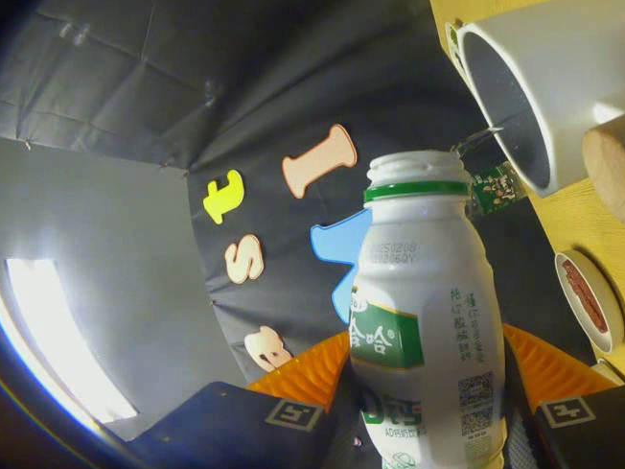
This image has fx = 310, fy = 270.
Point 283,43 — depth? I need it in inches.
~34.1 inches
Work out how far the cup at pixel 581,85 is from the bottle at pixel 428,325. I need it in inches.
~3.7 inches
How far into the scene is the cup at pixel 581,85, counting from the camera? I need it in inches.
~2.1 inches
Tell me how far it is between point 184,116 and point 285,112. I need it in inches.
~18.9 inches
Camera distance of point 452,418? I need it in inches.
~3.3 inches
